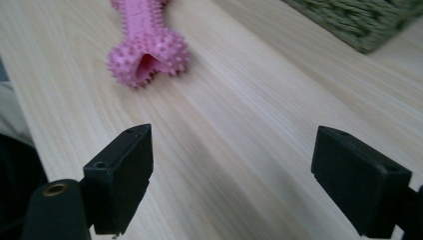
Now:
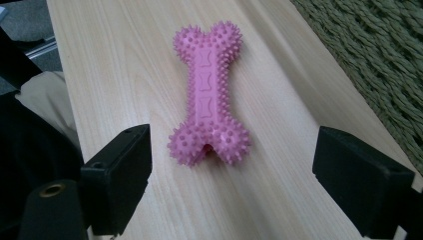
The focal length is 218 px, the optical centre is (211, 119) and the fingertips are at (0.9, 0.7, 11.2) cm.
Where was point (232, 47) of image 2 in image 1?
out of view
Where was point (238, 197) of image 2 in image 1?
[189, 105]
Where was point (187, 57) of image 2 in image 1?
[118, 0]
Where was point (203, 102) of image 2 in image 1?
[135, 22]
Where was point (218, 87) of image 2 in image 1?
[150, 9]
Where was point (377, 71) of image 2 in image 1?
out of view
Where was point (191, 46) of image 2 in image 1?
out of view
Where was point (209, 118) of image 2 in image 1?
[143, 32]
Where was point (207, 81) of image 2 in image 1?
[138, 6]
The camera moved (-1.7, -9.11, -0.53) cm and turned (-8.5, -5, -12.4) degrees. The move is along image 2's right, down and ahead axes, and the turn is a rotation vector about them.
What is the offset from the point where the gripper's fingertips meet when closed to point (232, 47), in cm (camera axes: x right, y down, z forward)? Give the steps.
Match in image 1: out of view, so can't triangulate
Depth ≈ 17.6 cm
Right of the camera = (x - centre x) * depth / focal length = (232 - 211) * 17.6 / 218 = 1.7 cm
Down from the camera = (y - centre y) * depth / focal length = (47 - 119) * 17.6 / 218 = -5.8 cm
Offset = (right, down, depth) - fingertips = (1.7, -5.8, 17.6) - (0.9, 0.7, 11.2) = (0.8, -6.5, 6.4) cm
Would closing now pinch that exact spot? no
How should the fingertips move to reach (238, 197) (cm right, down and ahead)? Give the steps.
Match in image 1: (189, 105)
Lens distortion: small
Corrected for the turn = (189, 105) rotated by (8.5, 5, 12.4) degrees = (215, 70)
Parallax in y = 70 - 197 = -127 px
Pixels from centre = 70 - 119 = -49 px
Depth = (focal length * move down - pixels from centre * move ahead) / parallax = (218 * (-9.11) - (-49) * (-0.53)) / (-127) = (-1985.98 - 25.97) / (-127) = -2011.95 / (-127) = 15.8 cm
Right of the camera = (x - centre x) * depth / focal length = (238 - 211) * 15.8 / 218 = 2.0 cm
Down from the camera = (y - centre y) * depth / focal length = (197 - 119) * 15.8 / 218 = 5.7 cm
Offset = (right, down, depth) - fingertips = (2.0, 5.7, 15.8) - (0.9, 0.7, 11.2) = (1.1, 5.0, 4.6) cm
Would closing now pinch that exact spot? no
